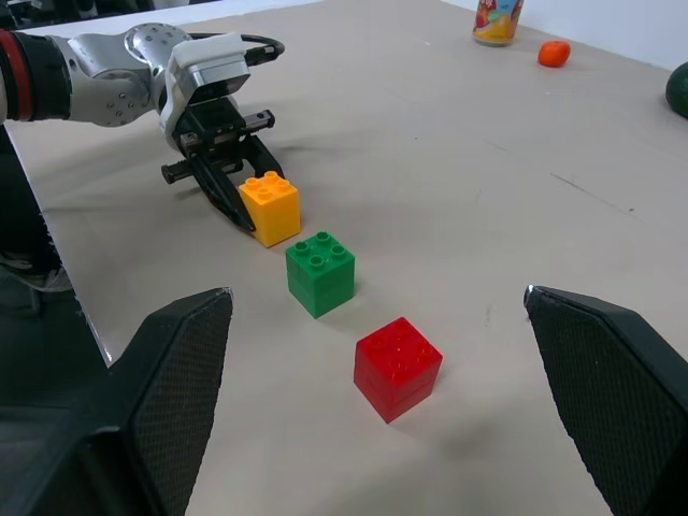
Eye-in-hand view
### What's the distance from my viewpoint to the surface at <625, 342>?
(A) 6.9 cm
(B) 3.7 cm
A

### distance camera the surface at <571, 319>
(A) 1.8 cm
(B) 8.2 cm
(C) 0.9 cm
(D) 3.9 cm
B

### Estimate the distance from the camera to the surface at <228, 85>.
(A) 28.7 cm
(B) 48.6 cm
A

